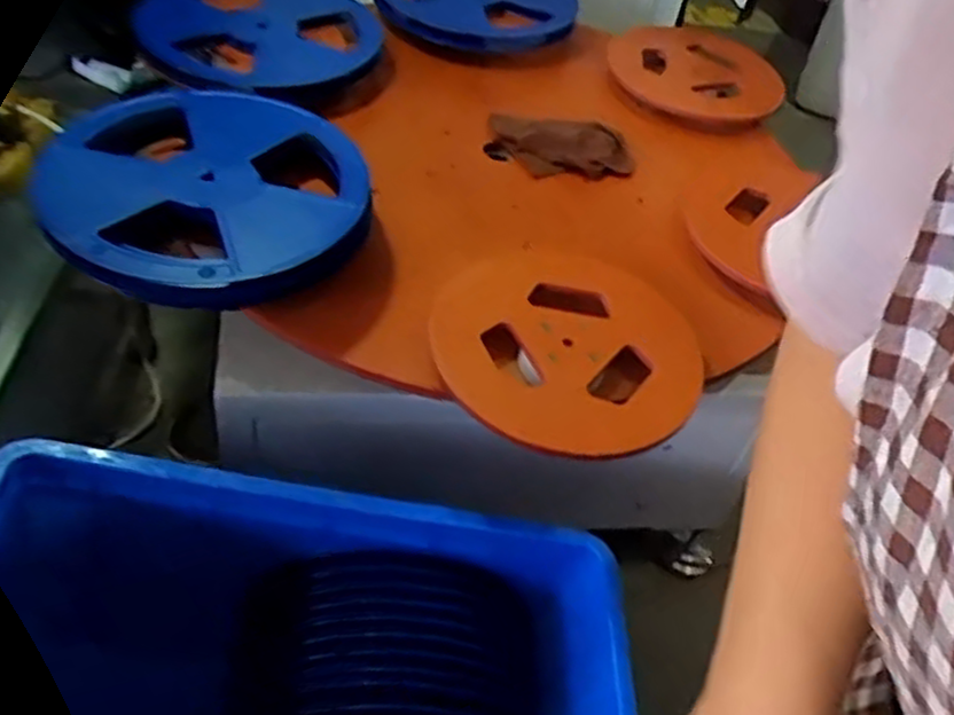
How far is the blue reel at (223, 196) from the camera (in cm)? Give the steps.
Edges: (29, 200), (371, 200)
Actual span: about 35.1 cm
Span in pixels = 371 - 29 = 342 px
Focal length: about 860 px
Distance from the camera = focal length * actual span / span in pixels = 860 * 35.1 / 342 = 88.3 cm
